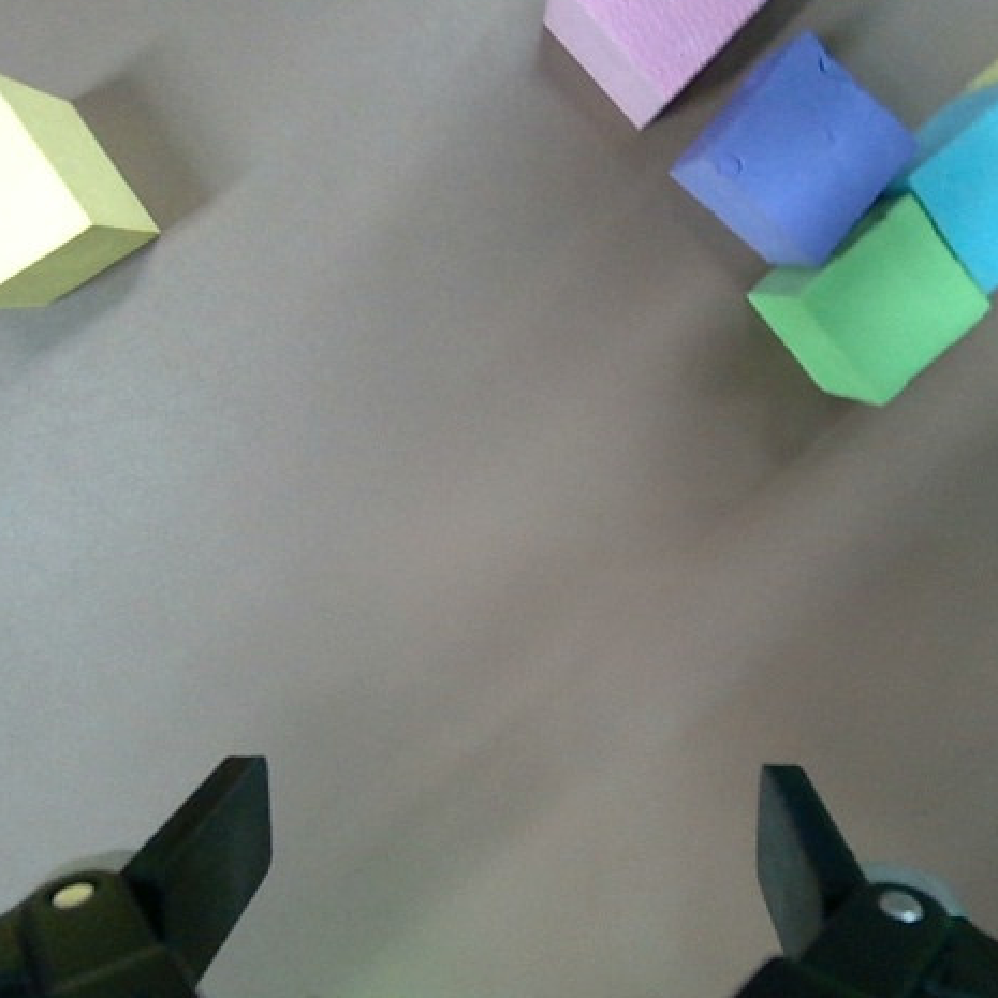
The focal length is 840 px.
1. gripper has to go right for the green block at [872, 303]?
yes
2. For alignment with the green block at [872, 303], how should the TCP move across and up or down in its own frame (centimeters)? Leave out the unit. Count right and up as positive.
(13.1, 12.2)
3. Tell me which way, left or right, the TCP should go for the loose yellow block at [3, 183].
left
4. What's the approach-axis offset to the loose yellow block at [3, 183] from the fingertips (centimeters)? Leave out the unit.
13.8
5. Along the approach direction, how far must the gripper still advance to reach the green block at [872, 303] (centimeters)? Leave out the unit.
17.7
